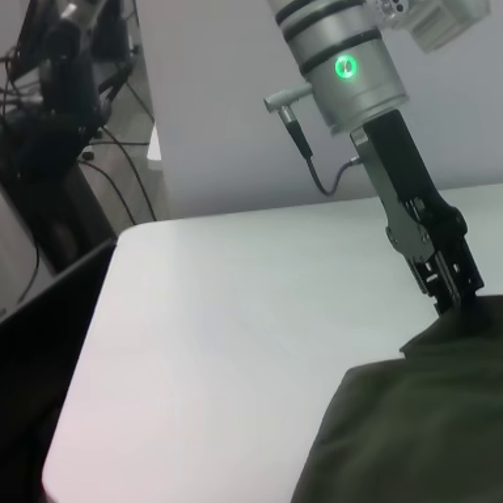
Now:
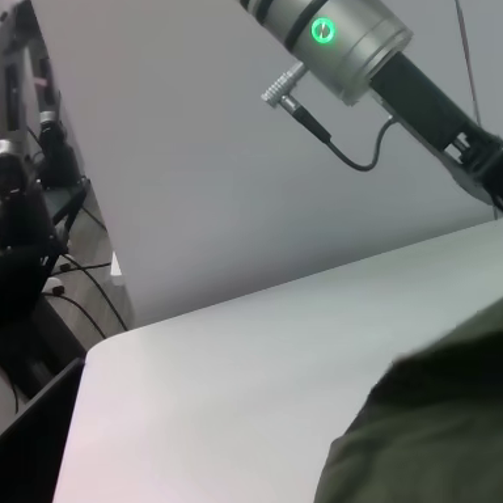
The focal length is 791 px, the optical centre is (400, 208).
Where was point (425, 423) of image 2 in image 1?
[431, 371]
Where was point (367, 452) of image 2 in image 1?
[373, 388]
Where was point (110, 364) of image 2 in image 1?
[139, 253]
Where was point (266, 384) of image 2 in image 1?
[285, 302]
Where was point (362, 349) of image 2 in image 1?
[381, 285]
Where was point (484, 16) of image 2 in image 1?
out of view
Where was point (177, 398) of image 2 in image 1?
[200, 298]
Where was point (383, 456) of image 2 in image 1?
[387, 395]
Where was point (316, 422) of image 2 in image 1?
[328, 348]
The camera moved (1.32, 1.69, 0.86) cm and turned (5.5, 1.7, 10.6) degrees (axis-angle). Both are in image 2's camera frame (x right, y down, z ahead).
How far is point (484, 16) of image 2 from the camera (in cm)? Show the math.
Same point in image 1: out of view, so can't triangulate
Depth ~ 82.5 cm
